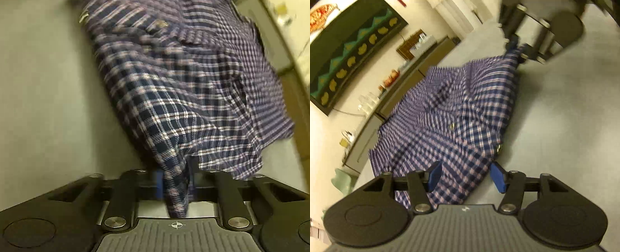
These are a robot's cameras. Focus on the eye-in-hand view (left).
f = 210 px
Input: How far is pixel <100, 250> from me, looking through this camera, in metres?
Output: Somewhere near 0.051 metres.
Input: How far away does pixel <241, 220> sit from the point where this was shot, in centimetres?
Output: Estimated at 5.9 centimetres.
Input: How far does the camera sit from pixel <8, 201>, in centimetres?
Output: It's roughly 11.0 centimetres from the lens.
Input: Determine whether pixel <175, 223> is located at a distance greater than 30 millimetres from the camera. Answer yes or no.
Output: yes
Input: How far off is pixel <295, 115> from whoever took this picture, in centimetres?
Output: Its depth is about 109.1 centimetres.
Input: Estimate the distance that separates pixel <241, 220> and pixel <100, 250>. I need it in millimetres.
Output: ~45 millimetres
